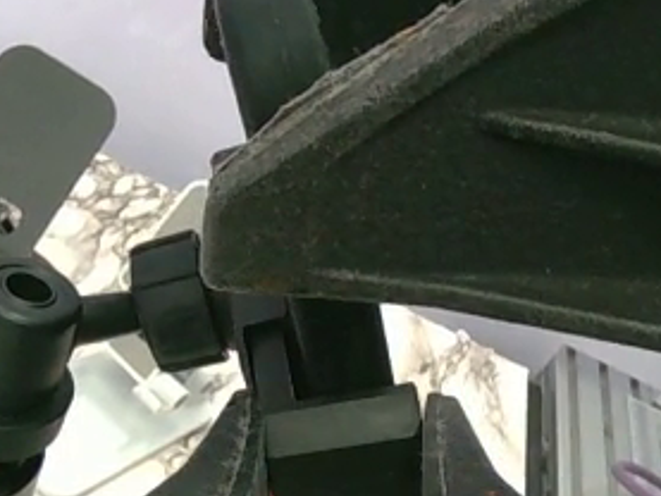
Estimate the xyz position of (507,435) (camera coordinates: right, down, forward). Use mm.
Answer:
(118, 126, 615)

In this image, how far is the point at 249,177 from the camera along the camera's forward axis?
0.357ft

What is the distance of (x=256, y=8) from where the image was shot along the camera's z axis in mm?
123

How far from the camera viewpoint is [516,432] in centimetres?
62.1

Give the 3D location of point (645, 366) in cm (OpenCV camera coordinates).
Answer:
(25.1, 9.4, 72.6)

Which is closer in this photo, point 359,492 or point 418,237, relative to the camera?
point 418,237

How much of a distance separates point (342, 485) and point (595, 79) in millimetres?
68

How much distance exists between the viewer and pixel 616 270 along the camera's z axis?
11.6 centimetres

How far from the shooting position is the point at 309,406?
135mm

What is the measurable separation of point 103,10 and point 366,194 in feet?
1.903

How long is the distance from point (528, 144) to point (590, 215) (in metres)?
0.013

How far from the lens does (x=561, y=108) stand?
0.345 ft

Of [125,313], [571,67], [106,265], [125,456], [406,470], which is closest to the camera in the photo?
[571,67]

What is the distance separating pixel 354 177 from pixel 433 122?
11 mm

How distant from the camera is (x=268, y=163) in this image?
10.9 centimetres

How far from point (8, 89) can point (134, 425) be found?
0.584ft

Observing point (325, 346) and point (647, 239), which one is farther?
point (325, 346)

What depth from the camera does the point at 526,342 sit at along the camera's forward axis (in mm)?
708

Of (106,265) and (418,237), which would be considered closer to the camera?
(418,237)

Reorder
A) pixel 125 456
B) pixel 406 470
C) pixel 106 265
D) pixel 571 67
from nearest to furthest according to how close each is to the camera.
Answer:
pixel 571 67, pixel 406 470, pixel 125 456, pixel 106 265

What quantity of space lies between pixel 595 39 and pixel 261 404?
0.072 meters

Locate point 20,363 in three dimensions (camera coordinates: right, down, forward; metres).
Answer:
(-0.055, 0.021, 0.169)

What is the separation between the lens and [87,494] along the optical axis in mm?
444
